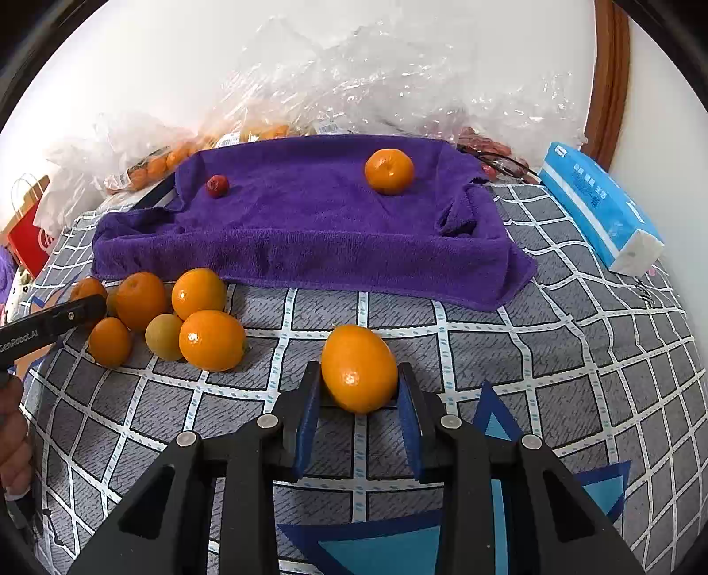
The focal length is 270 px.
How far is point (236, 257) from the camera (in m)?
0.150
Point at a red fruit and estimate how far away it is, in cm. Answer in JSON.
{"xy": [217, 185], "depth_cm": 23.4}
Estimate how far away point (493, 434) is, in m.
0.101
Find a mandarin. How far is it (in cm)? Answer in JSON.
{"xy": [388, 170], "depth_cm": 20.7}
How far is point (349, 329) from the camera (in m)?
0.118
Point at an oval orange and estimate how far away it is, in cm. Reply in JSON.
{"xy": [358, 367], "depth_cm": 10.2}
